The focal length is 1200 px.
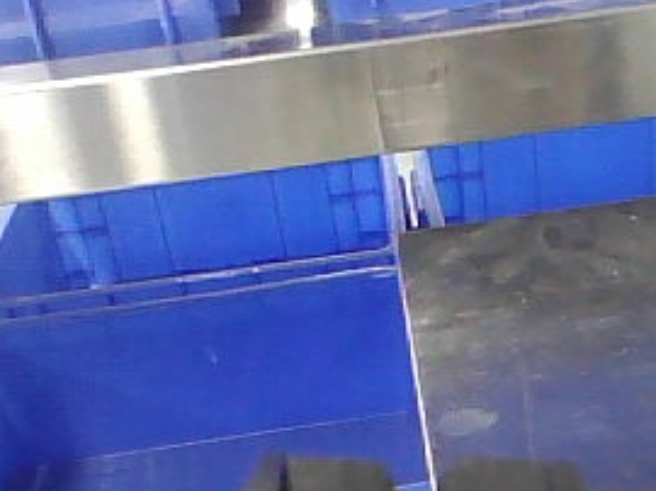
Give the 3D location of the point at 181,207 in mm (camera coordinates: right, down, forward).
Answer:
(-171, -43, 1407)

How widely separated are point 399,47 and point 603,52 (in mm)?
98

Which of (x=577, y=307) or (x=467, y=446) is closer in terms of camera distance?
(x=467, y=446)

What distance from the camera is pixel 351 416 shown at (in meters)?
1.17

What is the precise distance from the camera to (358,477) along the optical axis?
11.3 centimetres

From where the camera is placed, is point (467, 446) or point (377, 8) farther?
point (377, 8)

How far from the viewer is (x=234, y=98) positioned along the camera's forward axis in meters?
0.58

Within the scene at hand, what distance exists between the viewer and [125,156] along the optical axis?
597mm

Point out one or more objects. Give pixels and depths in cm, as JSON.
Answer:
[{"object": "shelf", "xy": [358, 103], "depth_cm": 58.3}, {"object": "blue bin", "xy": [188, 453], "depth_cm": 115.8}]

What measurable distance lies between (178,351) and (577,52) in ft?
2.11

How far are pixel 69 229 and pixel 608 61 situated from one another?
3.076 feet

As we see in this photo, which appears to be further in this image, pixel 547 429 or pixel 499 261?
pixel 499 261

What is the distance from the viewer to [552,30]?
0.57m

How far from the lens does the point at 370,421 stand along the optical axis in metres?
1.16

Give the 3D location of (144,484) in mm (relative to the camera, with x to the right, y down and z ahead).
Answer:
(-172, 225, 1127)

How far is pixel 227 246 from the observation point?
56.23 inches

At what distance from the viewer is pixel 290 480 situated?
0.11 m

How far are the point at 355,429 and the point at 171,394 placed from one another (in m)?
0.18
